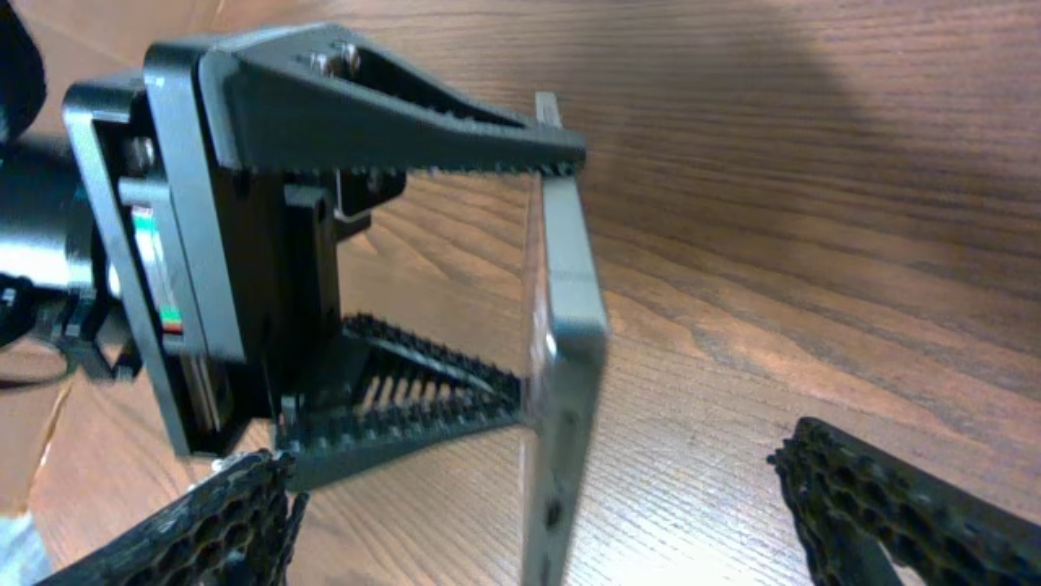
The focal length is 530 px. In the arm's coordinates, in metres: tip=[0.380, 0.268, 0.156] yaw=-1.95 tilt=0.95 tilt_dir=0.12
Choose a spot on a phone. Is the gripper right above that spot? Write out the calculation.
Phone: pixel (566, 352)
Going straight down, the gripper lands at: (731, 489)
Gap right in the picture ≈ 0.024 m, after correcting for the viewing angle (in raw pixels, the point is left of the landing spot)
Gap up in the picture ≈ 0.016 m
Picture right, in the arm's axes = (cos(yaw), sin(yaw)) = (cos(-1.95), sin(-1.95)) = (-0.370, -0.929)
Picture up, in the arm's axes = (-sin(yaw), cos(yaw)) = (0.929, -0.370)
Move = gap right · picture right + gap up · picture up = 0.024 · (-0.370, -0.929) + 0.016 · (0.929, -0.370) = (0.006, -0.028) m
Target = tip + move = (0.380, 0.268) + (0.006, -0.028) = (0.386, 0.240) m
Distance to move = √(0.006² + (-0.028)²) = 0.029 m
Lined up (within 0.02 m)? 0.029 ≥ 0.02, so no
